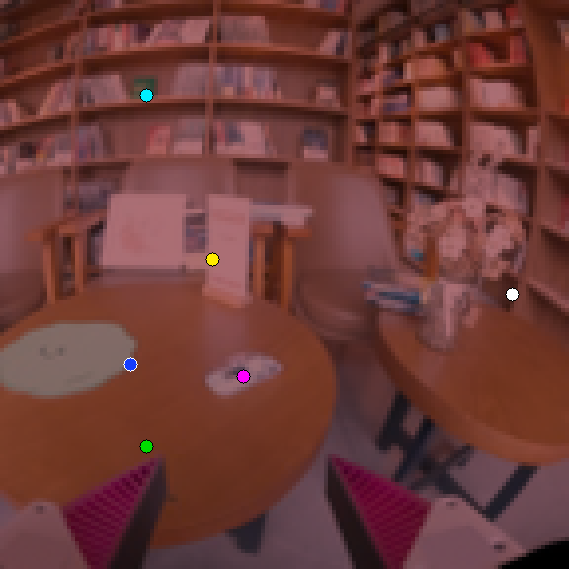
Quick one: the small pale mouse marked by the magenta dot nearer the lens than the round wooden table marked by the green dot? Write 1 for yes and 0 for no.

0

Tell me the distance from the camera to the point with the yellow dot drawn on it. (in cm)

71 centimeters, roughly.

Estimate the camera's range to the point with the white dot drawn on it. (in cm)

I'd say 202 centimeters.

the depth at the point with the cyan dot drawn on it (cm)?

About 190 centimeters from the camera.

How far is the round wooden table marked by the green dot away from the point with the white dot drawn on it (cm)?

Somewhere around 246 centimeters.

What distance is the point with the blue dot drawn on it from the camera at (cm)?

It's about 47 centimeters away.

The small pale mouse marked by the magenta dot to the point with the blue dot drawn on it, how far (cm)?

Around 18 centimeters.

